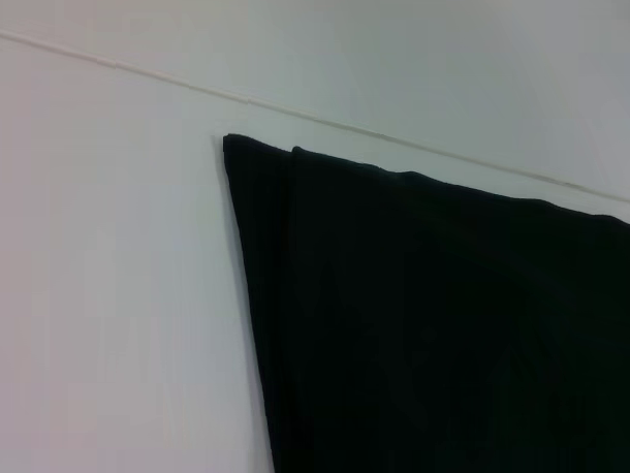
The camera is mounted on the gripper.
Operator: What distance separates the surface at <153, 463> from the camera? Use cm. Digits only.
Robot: 19.1
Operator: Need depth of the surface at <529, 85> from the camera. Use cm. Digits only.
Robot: 52.4
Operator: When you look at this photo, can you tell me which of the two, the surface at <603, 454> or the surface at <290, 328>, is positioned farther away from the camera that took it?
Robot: surface at <603, 454>
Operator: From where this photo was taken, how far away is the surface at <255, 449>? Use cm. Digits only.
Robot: 20.9
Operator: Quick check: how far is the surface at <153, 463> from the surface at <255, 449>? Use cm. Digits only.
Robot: 3.4
